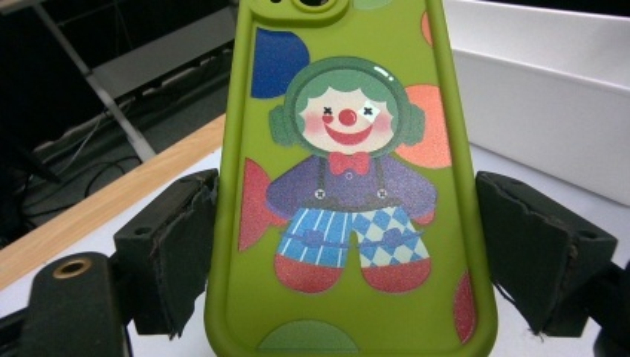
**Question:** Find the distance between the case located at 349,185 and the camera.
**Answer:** Depth: 8.8 cm.

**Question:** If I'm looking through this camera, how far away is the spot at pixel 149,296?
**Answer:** 6.1 cm from the camera.

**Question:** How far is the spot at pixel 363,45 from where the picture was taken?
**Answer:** Somewhere near 10.5 cm.

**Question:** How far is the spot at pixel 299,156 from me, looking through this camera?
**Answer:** About 9.1 cm.

